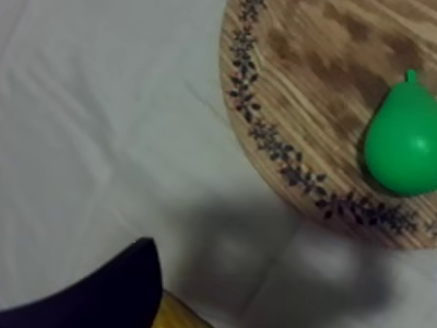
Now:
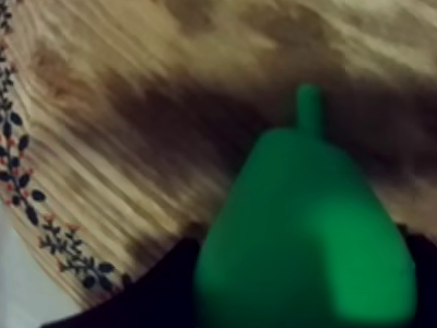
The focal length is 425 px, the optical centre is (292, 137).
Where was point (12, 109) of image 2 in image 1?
[250, 60]
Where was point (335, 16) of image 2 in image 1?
[421, 43]
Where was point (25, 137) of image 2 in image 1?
[256, 75]
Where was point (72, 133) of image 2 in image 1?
[286, 78]
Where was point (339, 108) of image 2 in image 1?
[418, 82]
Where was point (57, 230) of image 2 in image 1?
[263, 125]
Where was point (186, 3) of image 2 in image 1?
[356, 27]
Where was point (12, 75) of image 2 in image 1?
[253, 43]
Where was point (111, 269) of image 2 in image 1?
[291, 149]
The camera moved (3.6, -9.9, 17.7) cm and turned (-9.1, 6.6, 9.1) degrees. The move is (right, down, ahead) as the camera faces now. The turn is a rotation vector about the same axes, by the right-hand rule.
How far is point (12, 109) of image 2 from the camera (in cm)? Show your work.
Same point in image 1: (250, 60)
Lens distortion: too large to triangulate
Depth by eye ≈ 16.0 cm
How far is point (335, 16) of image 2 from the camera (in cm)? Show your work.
Same point in image 1: (421, 43)
Lens distortion: too large to triangulate
Depth by eye ≈ 14.4 cm
